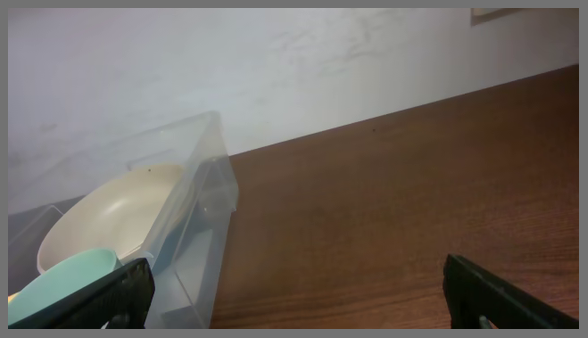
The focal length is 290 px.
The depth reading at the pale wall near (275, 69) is 0.559m.
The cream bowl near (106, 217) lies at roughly 0.447m from the camera.
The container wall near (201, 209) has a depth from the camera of 0.314m.
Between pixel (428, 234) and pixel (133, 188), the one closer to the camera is pixel (428, 234).
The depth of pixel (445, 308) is 0.237m.
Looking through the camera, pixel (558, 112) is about 0.436m away.
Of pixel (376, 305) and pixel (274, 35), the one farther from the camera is pixel (274, 35).
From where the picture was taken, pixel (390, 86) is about 0.577m away.
